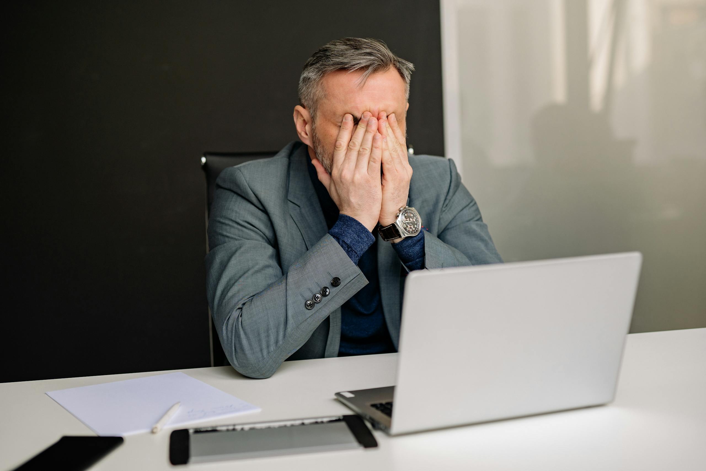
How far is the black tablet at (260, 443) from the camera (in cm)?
70.3
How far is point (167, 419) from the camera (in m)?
0.78
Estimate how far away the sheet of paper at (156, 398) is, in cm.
88.1
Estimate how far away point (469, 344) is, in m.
0.70
